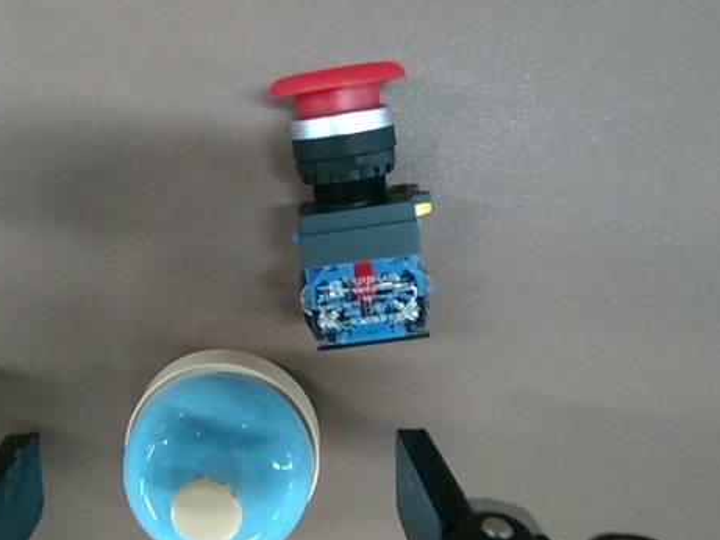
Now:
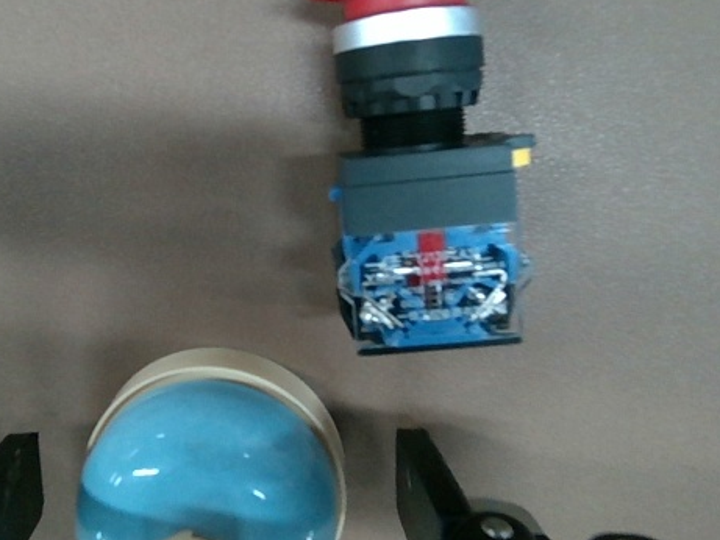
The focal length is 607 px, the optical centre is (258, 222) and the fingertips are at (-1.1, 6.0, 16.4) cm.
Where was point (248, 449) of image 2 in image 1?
[246, 421]
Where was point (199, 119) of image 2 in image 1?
[201, 176]
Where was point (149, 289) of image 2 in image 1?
[169, 307]
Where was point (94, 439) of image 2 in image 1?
[134, 418]
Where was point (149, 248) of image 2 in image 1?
[167, 276]
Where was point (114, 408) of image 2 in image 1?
[148, 395]
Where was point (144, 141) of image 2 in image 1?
[165, 189]
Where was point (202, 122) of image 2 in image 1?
[203, 178]
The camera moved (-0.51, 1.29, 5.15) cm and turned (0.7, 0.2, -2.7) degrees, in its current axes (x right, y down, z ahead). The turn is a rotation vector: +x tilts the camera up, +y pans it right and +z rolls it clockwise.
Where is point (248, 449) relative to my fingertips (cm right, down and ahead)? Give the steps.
Same point in image 1: (246, 421)
Lens distortion: small
Corrected for the turn = (246, 421) rotated by (-0.7, -0.2, 2.7) degrees = (234, 428)
Shift in y = 428 − 449 = -21 px
Pixels from centre = 428 − 222 = 206 px
Depth = (focal length × move down − pixels from centre × move ahead) ÷ shift = (607 × 1.29 − 206 × 5.15) ÷ (-21) = (783.03 − 1060.9) ÷ (-21) = -277.87 ÷ (-21) = 13.2 cm
Right of the camera = (x − centre x) × depth ÷ focal length = (248 − 258) × 13.2 ÷ 607 = -0.2 cm
Down from the camera = (y − centre y) × depth ÷ focal length = (449 − 222) × 13.2 ÷ 607 = 4.9 cm
From the fingertips = (right, down, depth) − fingertips = (-0.2, 4.9, 13.2) − (-1.1, 6.0, 16.4) = (0.9, -1.1, -3.2) cm
Between the fingers? maybe
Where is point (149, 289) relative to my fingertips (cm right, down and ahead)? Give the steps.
Same point in image 1: (169, 307)
Lens distortion: small
Corrected for the turn = (169, 307) rotated by (-0.7, -0.2, 2.7) degrees = (163, 310)
Shift in y = 310 − 289 = 21 px
Pixels from centre = 310 − 222 = 88 px
Depth = (focal length × move down − pixels from centre × move ahead) ÷ shift = (607 × 1.29 − 88 × 5.15) ÷ 21 = (783.03 − 453.2) ÷ 21 = 329.83 ÷ 21 = 15.7 cm
Right of the camera = (x − centre x) × depth ÷ focal length = (149 − 258) × 15.7 ÷ 607 = -2.8 cm
Down from the camera = (y − centre y) × depth ÷ focal length = (289 − 222) × 15.7 ÷ 607 = 1.7 cm
From the fingertips = (right, down, depth) − fingertips = (-2.8, 1.7, 15.7) − (-1.1, 6.0, 16.4) = (-1.7, -4.3, -0.7) cm
Between the fingers? no
